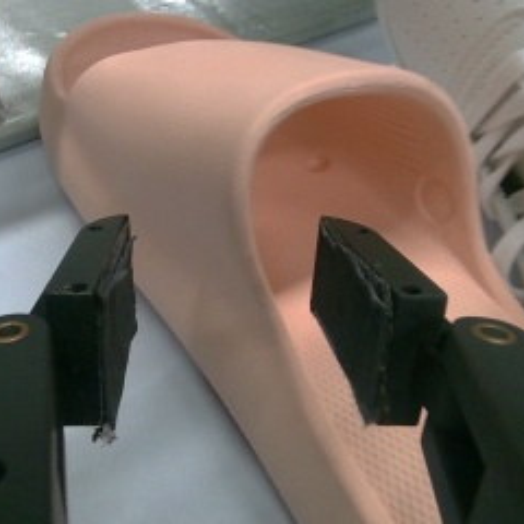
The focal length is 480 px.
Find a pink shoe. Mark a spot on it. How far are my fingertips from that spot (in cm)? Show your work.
Where the fingertips would meet: pixel (234, 293), depth ≈ 11.4 cm
Pink shoe: pixel (223, 136), depth ≈ 10.6 cm
Ahead = object depth − fingertip depth = 10.6 − 11.4 = -0.8 cm
Right of the fingertips ≈ -0.3 cm
Down from the fingertips ≈ -3.6 cm
Straight-line distance = √(ahead² + right² + down²) = √((-0.8)² + (-0.3)² + (-3.6)²) = 3.7 cm
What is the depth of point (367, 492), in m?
0.107
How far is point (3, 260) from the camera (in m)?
0.168
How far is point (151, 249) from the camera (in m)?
0.142
